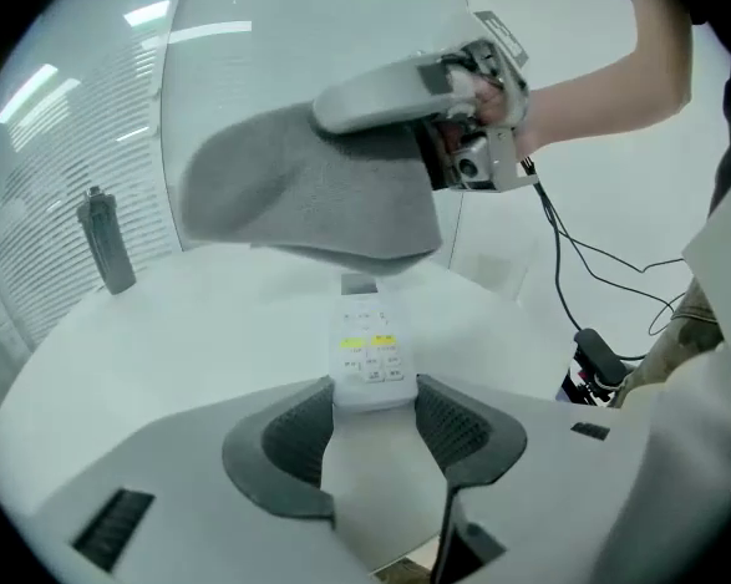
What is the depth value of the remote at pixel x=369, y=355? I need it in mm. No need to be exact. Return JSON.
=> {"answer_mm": 103}
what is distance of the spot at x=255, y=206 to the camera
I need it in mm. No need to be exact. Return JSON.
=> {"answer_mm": 106}
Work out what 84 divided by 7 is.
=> 84 divided by 7 is 12.
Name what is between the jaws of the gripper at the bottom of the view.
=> A white remote control.
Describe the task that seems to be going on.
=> Wiping a remote with a cloth.
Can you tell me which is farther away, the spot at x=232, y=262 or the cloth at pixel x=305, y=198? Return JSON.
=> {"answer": "spot at x=232, y=262"}
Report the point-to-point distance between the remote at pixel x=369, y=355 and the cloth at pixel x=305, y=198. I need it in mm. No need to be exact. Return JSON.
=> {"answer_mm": 103}
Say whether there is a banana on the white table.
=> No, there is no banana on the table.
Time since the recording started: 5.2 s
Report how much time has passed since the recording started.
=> 5.2 s
